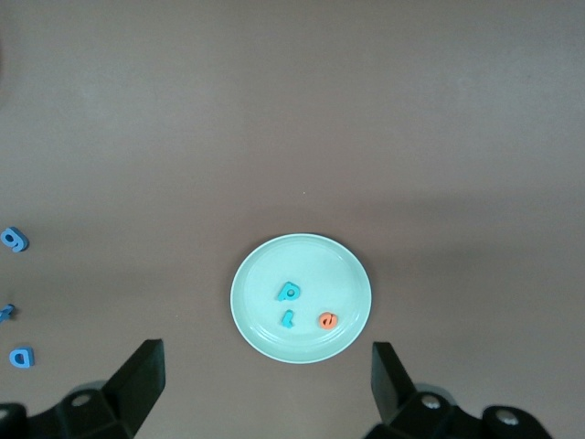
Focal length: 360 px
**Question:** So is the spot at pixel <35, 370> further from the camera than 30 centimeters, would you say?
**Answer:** Yes

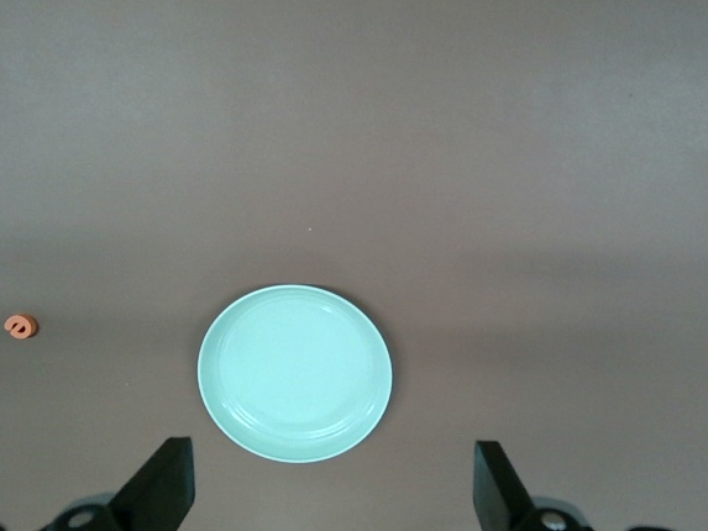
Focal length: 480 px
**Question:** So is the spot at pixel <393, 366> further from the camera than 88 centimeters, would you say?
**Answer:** No

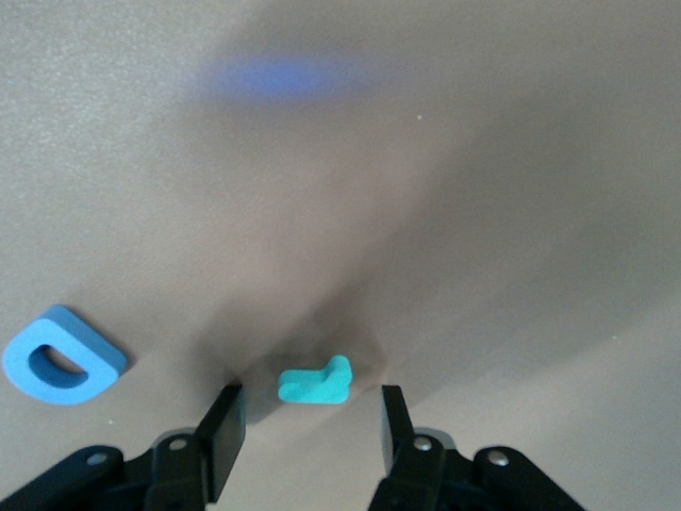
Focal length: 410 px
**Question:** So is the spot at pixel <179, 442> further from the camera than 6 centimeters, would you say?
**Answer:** Yes

